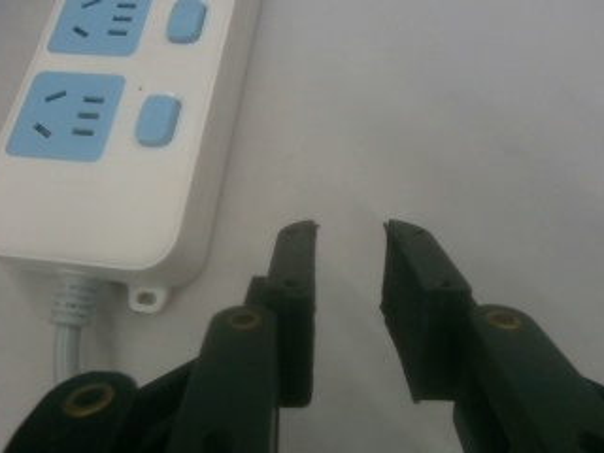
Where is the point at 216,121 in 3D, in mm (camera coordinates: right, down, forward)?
(-30, -37, 144)

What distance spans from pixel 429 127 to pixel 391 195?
3.3 centimetres

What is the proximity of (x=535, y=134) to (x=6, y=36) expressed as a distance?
0.776ft

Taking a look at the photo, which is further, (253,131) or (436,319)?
(253,131)

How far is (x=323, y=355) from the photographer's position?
0.136 m

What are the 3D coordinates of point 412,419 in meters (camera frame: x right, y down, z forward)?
(0.035, 0.061, 0.127)

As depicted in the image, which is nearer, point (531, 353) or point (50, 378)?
point (531, 353)

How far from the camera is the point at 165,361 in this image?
140 millimetres

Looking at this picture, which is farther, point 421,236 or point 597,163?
point 597,163

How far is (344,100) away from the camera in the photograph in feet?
0.547

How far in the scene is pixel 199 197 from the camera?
0.442 feet

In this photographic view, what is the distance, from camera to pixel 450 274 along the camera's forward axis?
0.077 m

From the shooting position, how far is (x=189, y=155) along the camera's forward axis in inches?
5.20

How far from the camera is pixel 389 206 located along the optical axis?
0.150 meters

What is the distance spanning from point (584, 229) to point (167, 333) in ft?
0.494

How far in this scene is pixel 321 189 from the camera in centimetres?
15.5

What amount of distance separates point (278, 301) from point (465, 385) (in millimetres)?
35

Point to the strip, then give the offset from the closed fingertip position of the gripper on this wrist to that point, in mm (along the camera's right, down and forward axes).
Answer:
[102,195], offset (-74, -16, 17)
